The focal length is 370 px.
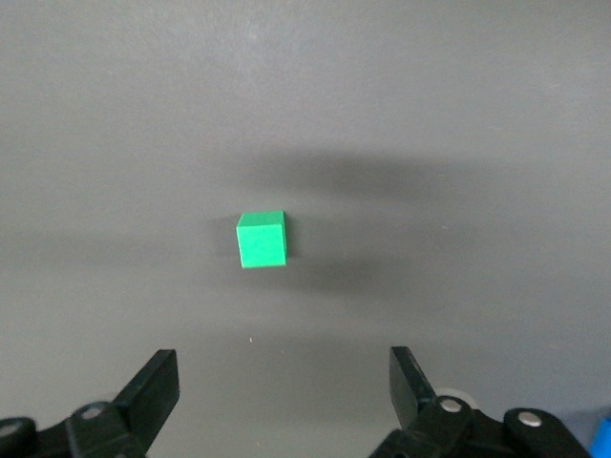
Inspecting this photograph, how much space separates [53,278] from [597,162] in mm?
483

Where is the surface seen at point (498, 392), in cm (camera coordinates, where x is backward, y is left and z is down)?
(-39.6, -20.5, 17.2)

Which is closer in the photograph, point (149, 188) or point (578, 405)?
point (149, 188)

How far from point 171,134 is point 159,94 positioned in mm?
29

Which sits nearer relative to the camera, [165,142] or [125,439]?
[125,439]

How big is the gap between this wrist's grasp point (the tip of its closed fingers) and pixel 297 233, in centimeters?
17.1

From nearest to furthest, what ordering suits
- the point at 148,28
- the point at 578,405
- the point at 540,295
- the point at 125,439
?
1. the point at 125,439
2. the point at 148,28
3. the point at 540,295
4. the point at 578,405

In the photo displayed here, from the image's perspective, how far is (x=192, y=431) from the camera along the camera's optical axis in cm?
40.6

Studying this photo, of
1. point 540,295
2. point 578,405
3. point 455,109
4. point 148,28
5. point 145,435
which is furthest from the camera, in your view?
point 578,405

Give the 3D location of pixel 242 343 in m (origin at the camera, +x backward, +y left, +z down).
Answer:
(-0.365, 0.065, 0.110)

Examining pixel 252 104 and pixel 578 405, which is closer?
pixel 252 104

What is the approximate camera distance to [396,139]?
0.296 m

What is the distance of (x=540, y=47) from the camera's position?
0.895 feet

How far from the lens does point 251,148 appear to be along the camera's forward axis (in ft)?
0.970

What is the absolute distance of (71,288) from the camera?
1.109ft

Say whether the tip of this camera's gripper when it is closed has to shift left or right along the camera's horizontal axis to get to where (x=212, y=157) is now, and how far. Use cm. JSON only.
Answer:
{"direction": "left", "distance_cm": 6.7}

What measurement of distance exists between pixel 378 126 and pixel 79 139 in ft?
0.775

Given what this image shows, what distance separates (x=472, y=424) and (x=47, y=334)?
39.6 centimetres

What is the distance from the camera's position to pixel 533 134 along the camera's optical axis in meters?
0.296

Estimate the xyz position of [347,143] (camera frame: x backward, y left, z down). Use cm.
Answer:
(-29.6, -3.2, -7.2)

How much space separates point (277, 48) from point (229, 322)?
9.56 inches

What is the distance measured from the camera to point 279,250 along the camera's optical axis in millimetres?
292

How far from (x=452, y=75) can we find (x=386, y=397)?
1.044 feet

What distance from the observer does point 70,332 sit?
0.356 metres

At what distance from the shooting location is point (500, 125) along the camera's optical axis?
0.293 m

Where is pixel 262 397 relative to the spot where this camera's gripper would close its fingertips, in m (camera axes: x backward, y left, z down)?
(-0.226, 0.039, 0.112)

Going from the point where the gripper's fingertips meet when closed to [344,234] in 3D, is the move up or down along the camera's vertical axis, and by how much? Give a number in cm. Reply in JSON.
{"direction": "up", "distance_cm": 6.1}
